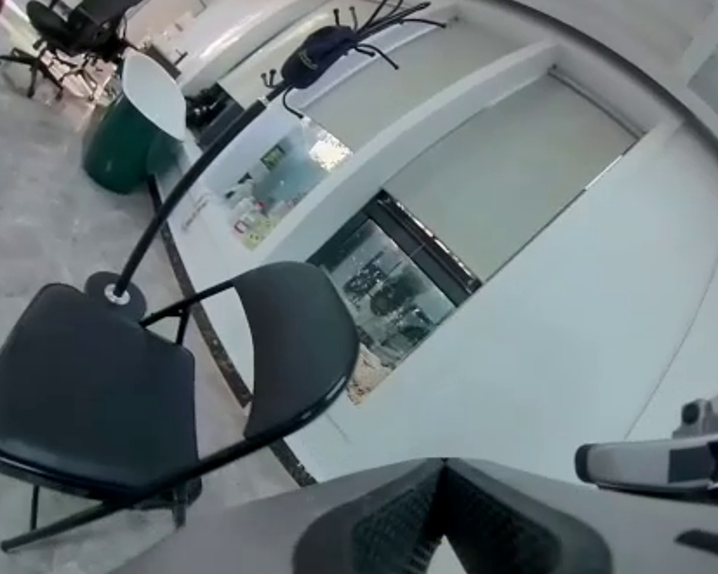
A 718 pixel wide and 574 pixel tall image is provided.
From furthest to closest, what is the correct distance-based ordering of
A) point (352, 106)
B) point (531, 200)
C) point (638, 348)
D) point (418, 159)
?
point (352, 106) → point (418, 159) → point (531, 200) → point (638, 348)

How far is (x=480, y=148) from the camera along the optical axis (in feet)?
3.978

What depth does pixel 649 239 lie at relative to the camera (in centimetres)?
65.9

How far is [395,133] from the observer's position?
3.831 ft

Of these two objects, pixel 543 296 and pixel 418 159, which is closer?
pixel 543 296

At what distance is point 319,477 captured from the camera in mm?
926

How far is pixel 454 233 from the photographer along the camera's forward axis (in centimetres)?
115.4

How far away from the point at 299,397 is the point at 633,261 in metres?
1.214

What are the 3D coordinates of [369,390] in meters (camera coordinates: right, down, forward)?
(0.028, 0.393, 0.960)

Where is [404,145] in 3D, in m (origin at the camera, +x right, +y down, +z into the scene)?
(0.186, -0.691, 1.214)

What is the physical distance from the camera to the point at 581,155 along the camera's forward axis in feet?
3.270

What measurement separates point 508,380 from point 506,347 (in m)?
0.120

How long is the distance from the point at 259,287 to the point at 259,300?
0.041m

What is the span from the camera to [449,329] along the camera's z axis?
0.884 meters

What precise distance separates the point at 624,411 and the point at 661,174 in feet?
3.721

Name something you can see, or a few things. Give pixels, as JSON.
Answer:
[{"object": "seat", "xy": [89, 392]}]

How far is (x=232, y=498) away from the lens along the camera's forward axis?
0.724 m

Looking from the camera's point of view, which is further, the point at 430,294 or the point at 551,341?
the point at 430,294
